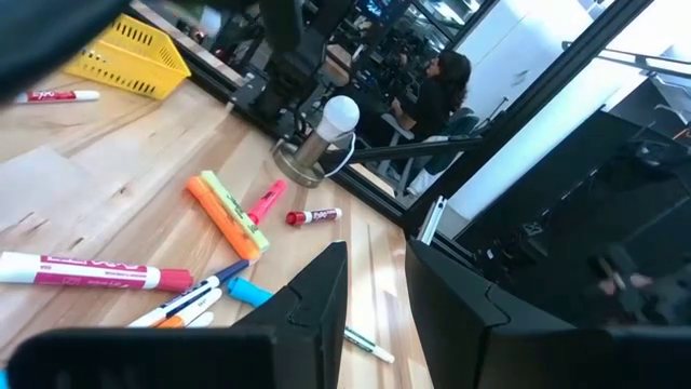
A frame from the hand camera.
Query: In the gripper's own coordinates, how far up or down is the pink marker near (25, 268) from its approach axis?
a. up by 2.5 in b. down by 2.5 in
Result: b
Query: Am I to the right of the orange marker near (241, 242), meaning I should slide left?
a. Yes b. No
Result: a
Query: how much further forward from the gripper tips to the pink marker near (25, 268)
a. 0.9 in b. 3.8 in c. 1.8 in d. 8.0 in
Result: b
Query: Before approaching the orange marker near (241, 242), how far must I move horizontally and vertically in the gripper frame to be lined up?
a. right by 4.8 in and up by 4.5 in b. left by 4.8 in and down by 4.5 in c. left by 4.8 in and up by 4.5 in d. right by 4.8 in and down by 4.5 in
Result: b
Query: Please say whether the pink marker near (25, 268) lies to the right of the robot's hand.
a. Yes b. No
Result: b
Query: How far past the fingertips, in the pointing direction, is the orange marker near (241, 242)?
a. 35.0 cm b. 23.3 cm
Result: b
